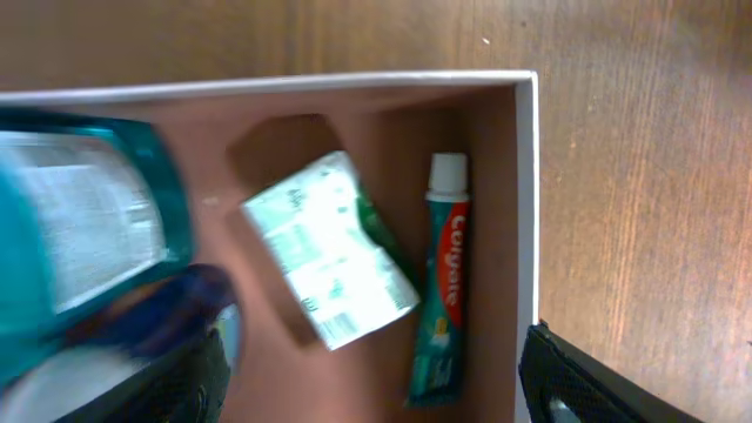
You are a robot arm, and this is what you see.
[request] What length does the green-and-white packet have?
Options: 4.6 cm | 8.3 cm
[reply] 8.3 cm
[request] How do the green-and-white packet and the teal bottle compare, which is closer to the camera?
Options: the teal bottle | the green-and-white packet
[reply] the teal bottle
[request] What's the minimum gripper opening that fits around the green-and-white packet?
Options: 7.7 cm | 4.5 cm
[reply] 4.5 cm
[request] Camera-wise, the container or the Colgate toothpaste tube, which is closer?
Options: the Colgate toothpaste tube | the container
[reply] the container
